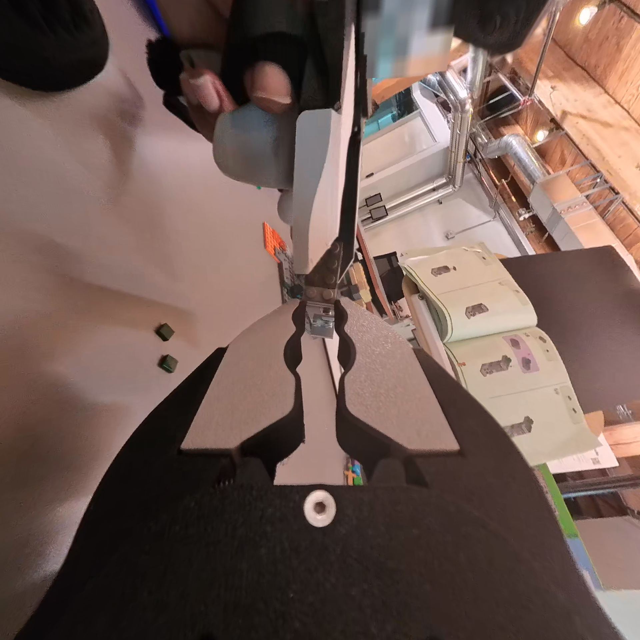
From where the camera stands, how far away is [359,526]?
47 millimetres

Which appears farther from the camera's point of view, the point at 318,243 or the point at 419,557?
the point at 318,243

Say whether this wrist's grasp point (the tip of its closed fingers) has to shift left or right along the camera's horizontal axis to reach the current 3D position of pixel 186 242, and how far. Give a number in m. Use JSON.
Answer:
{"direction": "left", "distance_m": 0.102}

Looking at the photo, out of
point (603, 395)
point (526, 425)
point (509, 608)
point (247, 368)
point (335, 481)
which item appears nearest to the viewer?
point (509, 608)

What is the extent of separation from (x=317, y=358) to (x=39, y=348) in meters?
0.310

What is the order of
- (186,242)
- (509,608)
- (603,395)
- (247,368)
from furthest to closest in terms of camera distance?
(603,395) → (186,242) → (247,368) → (509,608)

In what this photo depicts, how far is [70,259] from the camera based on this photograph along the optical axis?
0.408 ft

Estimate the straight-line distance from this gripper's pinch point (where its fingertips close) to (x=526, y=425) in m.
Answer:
0.422

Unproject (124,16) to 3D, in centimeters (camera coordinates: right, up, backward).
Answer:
(-16.3, 25.3, -22.4)

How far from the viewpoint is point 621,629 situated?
2.803 metres

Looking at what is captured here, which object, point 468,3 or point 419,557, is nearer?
point 419,557

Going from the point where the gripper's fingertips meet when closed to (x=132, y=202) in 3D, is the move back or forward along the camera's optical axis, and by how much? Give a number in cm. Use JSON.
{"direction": "forward", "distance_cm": 2.5}

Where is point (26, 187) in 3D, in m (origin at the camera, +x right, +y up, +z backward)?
(-0.128, 0.058, -0.117)

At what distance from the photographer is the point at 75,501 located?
100 mm

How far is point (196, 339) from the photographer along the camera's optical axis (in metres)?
0.182

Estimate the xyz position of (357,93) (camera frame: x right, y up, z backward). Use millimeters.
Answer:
(20, 118, -140)

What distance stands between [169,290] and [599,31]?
4696mm

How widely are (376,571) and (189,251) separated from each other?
21.6cm

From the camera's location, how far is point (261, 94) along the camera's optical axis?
9.8cm

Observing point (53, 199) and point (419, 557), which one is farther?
point (53, 199)

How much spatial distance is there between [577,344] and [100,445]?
2.045 feet

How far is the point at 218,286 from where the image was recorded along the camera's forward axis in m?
0.225

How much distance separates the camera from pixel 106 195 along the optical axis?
6.04 inches

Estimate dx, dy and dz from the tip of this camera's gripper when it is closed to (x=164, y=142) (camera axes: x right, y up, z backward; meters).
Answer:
(-0.127, 0.135, -0.074)

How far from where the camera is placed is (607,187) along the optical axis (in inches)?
106.36

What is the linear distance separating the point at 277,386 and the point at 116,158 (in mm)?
190

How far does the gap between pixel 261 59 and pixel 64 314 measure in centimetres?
12.9
